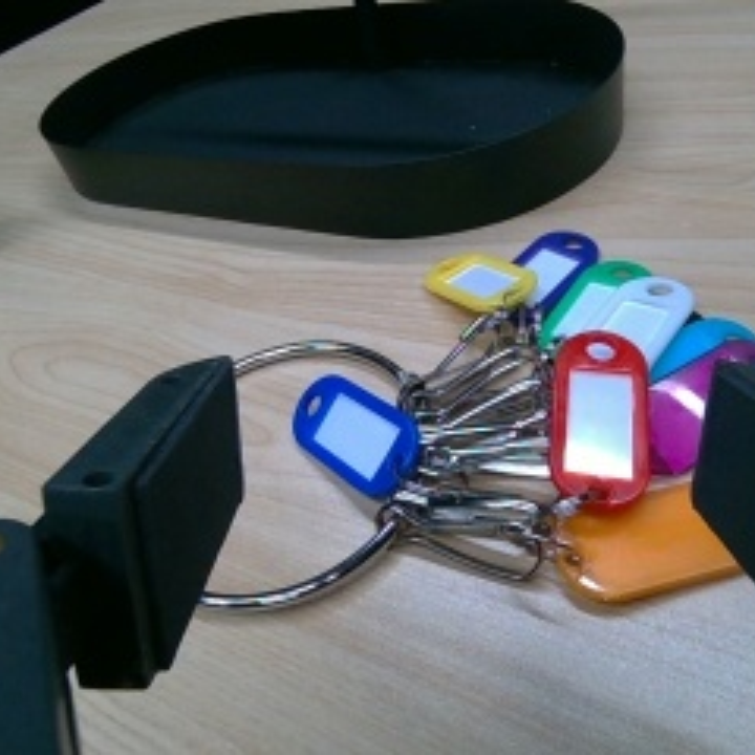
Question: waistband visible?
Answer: no

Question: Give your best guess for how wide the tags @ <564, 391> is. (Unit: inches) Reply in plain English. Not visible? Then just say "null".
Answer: Around 0.8 inches across.

